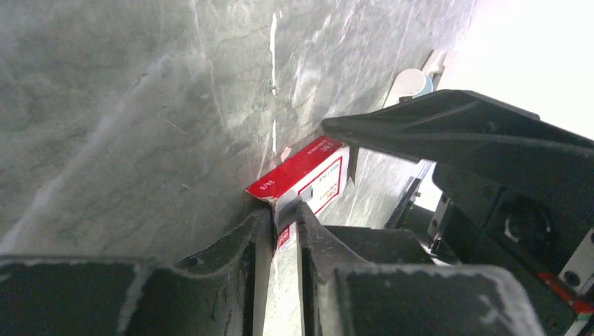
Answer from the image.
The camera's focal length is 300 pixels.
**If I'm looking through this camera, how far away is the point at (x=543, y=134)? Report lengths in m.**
0.123 m

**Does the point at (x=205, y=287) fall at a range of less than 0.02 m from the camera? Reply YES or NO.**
NO

